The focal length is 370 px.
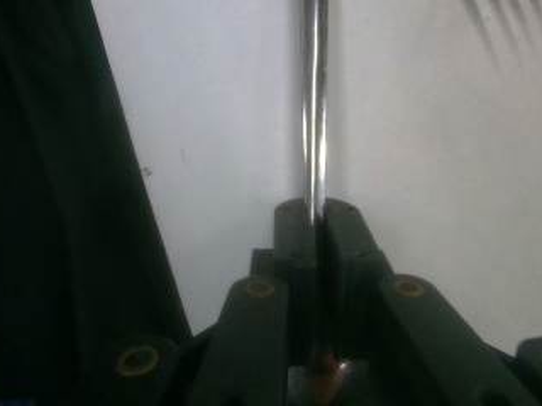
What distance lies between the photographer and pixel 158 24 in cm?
11.9

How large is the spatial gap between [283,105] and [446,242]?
0.213 ft

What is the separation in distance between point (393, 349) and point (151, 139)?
0.093 m

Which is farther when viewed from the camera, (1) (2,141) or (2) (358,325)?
(1) (2,141)

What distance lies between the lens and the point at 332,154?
113 mm

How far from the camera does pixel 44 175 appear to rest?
161 millimetres

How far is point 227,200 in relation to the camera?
115 millimetres

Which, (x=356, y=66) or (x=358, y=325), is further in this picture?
(x=356, y=66)

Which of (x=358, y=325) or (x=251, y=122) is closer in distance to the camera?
(x=358, y=325)

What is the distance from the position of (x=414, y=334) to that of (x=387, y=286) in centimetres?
1.3

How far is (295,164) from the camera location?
113 millimetres

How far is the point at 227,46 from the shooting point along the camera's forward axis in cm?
11.7

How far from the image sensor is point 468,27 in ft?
0.361

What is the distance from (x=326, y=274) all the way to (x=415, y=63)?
7.3cm

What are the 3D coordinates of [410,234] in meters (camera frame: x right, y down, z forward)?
(0.042, 0.010, 0.110)

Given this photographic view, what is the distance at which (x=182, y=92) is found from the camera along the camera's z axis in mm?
118

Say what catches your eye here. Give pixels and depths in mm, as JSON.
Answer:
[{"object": "thin steel rod", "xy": [312, 102], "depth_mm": 113}]

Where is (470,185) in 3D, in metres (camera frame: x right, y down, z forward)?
(0.060, -0.005, 0.109)
